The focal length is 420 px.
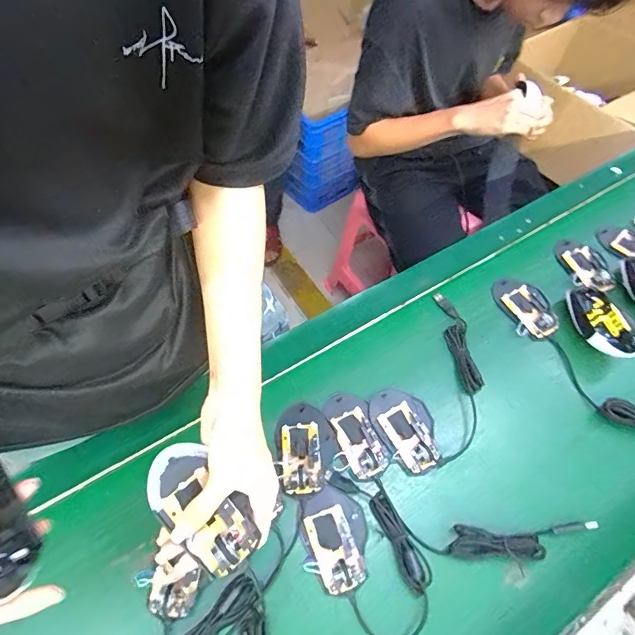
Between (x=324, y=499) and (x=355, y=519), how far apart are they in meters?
0.04

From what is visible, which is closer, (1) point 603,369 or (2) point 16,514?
(2) point 16,514

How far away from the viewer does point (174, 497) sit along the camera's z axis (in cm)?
35.8

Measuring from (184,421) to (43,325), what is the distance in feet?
0.82

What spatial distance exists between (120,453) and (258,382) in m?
0.25

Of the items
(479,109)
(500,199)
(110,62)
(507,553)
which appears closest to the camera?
(110,62)

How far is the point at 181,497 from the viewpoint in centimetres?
35.6

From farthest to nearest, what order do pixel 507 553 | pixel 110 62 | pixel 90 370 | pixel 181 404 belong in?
1. pixel 181 404
2. pixel 507 553
3. pixel 90 370
4. pixel 110 62

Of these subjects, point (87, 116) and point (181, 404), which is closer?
point (87, 116)

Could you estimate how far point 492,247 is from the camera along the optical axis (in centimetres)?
69.3

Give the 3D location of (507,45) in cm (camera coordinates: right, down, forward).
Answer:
(39.3, -56.3, 87.8)

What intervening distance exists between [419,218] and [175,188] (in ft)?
2.57

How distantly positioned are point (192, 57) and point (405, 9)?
0.71 m

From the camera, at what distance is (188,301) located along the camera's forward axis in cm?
40.8

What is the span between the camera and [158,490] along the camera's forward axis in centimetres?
36.3

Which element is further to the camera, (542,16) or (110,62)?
(542,16)

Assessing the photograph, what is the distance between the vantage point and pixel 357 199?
3.855ft

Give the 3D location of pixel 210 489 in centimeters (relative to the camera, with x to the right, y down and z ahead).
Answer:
(-8.8, 14.2, 35.0)

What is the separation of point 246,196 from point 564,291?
0.50m

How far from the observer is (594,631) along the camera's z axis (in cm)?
43.4

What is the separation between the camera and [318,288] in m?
1.55

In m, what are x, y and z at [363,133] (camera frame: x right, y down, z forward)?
(0.098, -0.393, 0.903)

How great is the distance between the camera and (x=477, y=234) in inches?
27.83
